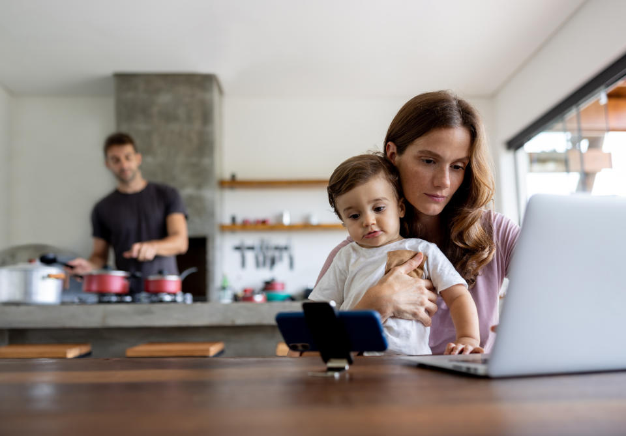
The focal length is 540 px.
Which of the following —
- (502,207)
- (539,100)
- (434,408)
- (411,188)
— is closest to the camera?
(434,408)

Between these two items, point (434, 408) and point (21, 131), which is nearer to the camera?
point (434, 408)

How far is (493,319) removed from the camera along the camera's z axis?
1.42 m

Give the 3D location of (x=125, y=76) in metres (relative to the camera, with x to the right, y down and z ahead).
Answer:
(-1.81, -1.37, 5.27)

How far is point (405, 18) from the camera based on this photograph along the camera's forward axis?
4.23m

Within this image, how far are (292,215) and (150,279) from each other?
2825 mm

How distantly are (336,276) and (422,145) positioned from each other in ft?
1.32

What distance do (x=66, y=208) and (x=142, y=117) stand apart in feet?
4.18

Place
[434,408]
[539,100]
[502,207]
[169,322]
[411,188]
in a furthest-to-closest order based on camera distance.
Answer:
1. [502,207]
2. [539,100]
3. [169,322]
4. [411,188]
5. [434,408]

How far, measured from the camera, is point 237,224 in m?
5.47

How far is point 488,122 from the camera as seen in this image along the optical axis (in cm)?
591

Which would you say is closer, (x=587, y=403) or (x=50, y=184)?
(x=587, y=403)

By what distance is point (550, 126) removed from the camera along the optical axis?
4.90 metres

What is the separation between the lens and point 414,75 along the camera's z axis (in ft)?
17.6

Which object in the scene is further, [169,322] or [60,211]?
[60,211]

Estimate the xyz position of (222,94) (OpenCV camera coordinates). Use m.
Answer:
(-0.97, -1.31, 5.80)

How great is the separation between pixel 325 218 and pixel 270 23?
211cm

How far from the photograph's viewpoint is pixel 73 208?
5.54 meters

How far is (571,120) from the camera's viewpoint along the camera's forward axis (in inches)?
178

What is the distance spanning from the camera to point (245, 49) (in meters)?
4.80

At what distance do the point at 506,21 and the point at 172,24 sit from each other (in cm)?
264

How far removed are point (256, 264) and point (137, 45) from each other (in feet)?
7.68

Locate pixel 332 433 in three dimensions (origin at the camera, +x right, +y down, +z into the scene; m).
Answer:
(0.01, 0.15, 0.38)
